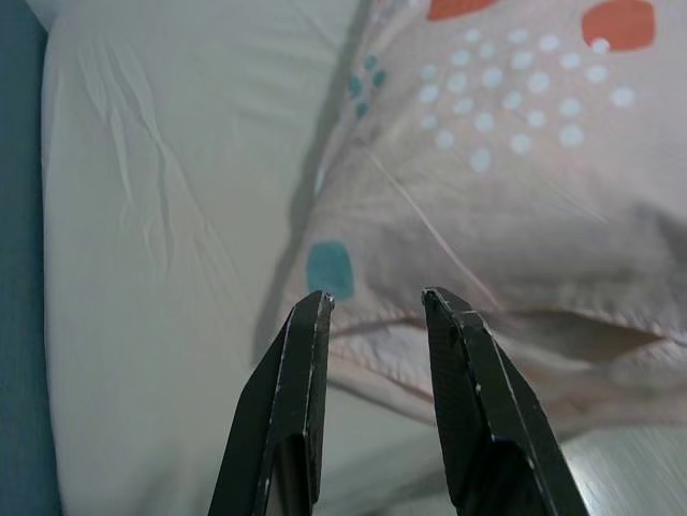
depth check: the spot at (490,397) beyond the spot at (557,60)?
nope
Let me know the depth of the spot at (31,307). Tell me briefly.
That's 42.2 centimetres.
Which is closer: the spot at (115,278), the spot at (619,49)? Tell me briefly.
That's the spot at (619,49).
